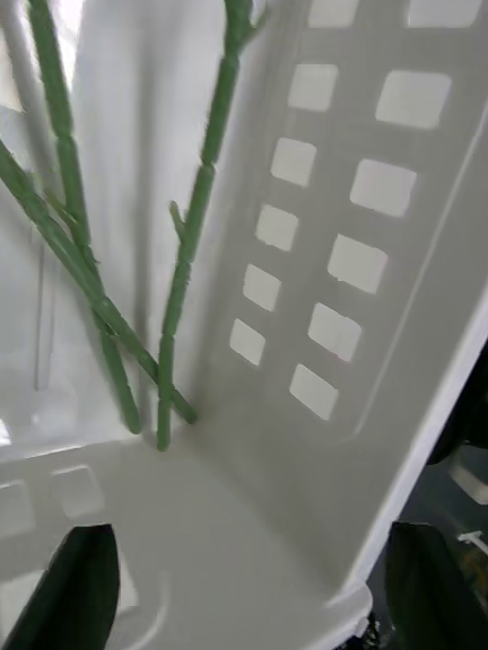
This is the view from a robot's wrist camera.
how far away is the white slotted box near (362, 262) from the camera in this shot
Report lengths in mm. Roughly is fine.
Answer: The white slotted box near (362, 262) sits about 140 mm away.
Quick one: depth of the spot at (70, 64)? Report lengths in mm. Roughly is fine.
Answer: About 127 mm.
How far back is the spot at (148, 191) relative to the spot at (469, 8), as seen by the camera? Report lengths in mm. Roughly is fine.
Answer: About 49 mm.
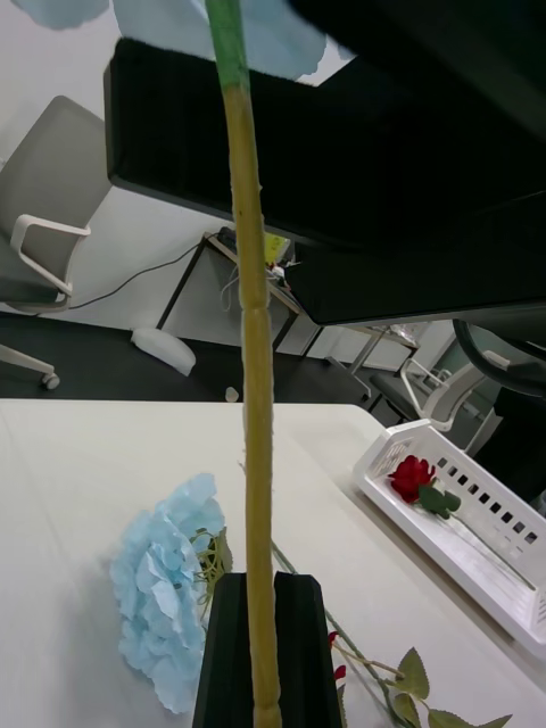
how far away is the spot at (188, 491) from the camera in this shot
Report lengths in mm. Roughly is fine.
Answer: The spot at (188, 491) sits about 390 mm away.
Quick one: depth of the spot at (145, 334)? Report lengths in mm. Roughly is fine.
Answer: About 2410 mm.
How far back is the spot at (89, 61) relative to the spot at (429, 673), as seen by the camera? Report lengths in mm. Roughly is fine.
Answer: About 1115 mm.
